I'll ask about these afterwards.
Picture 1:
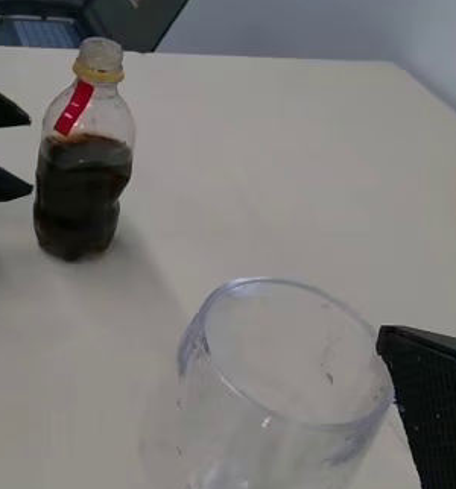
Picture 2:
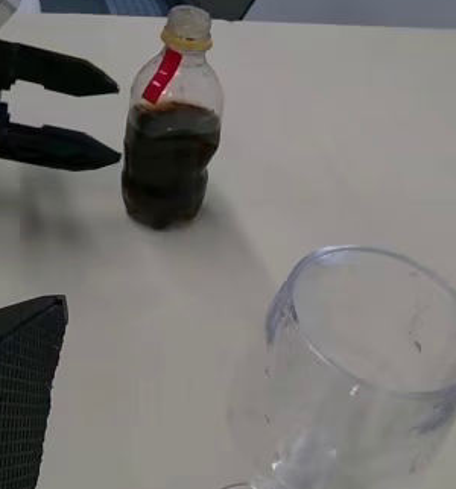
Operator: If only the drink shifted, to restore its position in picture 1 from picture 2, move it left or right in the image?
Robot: Left.
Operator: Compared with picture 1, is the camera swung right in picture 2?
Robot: No.
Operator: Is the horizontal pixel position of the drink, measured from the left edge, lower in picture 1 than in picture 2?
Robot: Yes.
